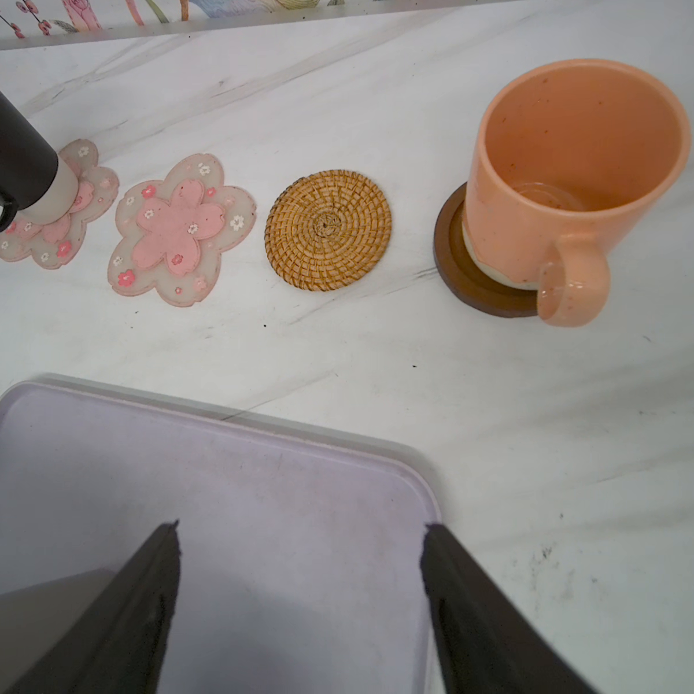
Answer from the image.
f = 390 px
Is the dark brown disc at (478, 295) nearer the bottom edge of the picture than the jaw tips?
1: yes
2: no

2

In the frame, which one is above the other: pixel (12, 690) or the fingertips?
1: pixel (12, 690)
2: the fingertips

2

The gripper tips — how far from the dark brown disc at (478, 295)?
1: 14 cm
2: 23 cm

2

